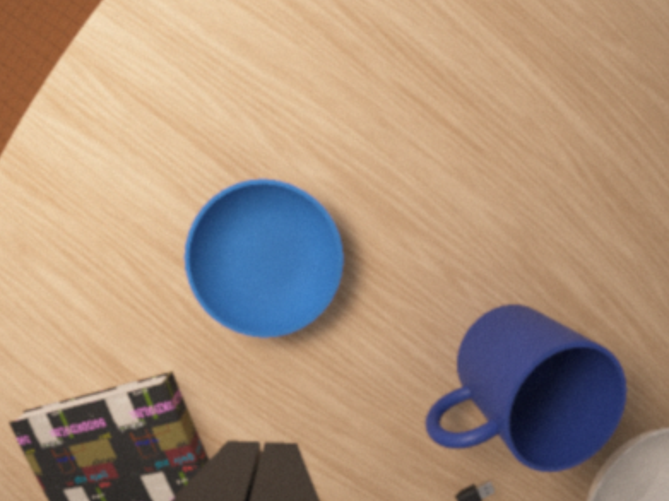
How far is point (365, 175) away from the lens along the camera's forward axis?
31.9cm

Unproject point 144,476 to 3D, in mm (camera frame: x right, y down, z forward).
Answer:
(-135, 160, 311)

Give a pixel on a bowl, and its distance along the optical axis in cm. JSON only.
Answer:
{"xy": [264, 259], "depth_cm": 31.8}

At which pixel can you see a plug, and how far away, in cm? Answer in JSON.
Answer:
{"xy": [474, 495], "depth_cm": 33.7}

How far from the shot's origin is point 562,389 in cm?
31.3

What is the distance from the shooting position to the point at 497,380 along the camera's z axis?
26.0 centimetres

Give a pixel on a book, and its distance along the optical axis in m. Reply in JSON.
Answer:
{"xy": [112, 452], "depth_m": 0.308}

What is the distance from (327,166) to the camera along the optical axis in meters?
0.318

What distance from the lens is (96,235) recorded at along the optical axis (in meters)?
0.316

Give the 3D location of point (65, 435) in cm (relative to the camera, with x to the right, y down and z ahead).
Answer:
(-19.4, 13.1, 30.5)

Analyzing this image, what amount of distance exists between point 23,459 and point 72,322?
0.459ft

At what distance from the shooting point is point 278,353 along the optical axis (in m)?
0.329

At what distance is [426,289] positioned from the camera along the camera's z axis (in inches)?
12.94

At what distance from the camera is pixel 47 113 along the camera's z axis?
0.305 m

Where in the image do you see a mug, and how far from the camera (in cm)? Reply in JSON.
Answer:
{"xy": [546, 402], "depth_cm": 31.8}
